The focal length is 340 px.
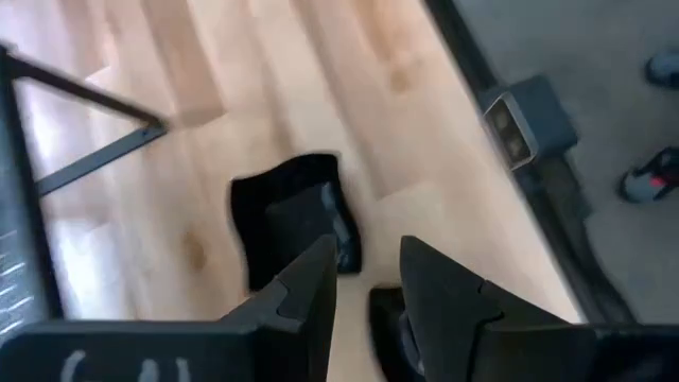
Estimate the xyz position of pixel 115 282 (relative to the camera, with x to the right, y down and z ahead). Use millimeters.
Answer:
(-203, 79, 304)

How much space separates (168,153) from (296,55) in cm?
14.3

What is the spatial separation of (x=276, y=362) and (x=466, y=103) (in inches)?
10.00

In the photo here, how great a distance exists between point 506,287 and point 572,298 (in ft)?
0.137

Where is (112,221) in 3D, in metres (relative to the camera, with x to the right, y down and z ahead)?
(-0.209, 0.025, 0.312)

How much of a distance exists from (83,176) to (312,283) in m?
0.352

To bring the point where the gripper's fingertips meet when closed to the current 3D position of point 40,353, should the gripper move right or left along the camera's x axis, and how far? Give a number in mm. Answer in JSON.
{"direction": "left", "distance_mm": 41}

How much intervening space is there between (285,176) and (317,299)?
209 millimetres

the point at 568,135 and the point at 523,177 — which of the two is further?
the point at 523,177

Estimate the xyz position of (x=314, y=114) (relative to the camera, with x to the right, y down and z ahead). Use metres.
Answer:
(-0.022, -0.065, 0.281)

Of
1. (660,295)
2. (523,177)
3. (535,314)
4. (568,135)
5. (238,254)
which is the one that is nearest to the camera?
(535,314)

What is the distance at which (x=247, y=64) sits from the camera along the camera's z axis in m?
0.299

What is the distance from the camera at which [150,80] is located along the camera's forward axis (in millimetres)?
319

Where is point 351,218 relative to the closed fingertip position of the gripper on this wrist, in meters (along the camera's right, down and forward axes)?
(-0.003, -0.001, 0.156)

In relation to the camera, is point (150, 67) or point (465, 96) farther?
point (150, 67)

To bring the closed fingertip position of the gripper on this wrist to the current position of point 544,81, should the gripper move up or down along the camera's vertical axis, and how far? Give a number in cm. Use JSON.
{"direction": "up", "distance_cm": 8.5}

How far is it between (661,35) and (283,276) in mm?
1413

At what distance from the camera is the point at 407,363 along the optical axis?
226 mm

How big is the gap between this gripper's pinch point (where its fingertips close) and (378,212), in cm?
15.3

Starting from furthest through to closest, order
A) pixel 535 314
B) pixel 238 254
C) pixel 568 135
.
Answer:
pixel 238 254
pixel 568 135
pixel 535 314

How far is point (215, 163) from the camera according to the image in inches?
11.62

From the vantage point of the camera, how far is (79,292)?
12.26 inches

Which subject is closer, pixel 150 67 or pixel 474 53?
pixel 474 53

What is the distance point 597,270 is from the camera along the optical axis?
227mm

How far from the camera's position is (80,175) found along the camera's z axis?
324mm

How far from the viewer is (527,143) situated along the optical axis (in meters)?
0.201

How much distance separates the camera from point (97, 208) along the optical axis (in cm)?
31.7
